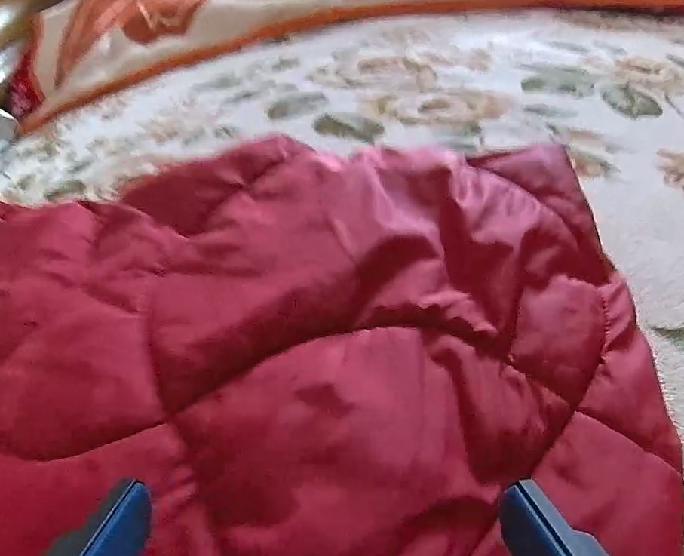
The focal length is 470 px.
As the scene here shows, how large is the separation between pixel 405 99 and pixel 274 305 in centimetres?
39.2

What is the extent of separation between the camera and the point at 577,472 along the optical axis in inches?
4.61

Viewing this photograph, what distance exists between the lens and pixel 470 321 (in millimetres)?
156

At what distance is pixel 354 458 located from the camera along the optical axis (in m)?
0.124

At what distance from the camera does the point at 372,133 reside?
1.448 feet

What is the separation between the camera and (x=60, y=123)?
2.531ft

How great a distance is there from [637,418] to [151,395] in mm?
166

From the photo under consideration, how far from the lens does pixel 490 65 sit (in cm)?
52.7

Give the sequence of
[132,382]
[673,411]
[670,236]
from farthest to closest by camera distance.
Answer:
[670,236], [673,411], [132,382]

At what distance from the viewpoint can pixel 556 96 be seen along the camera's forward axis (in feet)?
1.480

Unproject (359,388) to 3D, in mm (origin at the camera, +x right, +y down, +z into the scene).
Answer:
(5, 33, 140)

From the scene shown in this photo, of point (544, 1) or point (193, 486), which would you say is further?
point (544, 1)

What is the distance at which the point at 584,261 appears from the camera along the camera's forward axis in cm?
18.0

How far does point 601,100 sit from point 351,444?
49.1cm

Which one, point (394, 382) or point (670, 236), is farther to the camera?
point (670, 236)

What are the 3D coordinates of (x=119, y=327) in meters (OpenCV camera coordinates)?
(-0.089, 0.017, 0.172)

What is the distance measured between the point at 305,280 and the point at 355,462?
7.2cm

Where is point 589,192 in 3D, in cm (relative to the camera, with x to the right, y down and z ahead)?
(19.5, -7.4, 33.0)

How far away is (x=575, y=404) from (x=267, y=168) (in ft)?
0.584

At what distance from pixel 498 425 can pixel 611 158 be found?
34.0 cm

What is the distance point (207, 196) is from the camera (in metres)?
0.227

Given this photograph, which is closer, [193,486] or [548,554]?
[548,554]

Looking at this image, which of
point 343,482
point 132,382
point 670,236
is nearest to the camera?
point 343,482
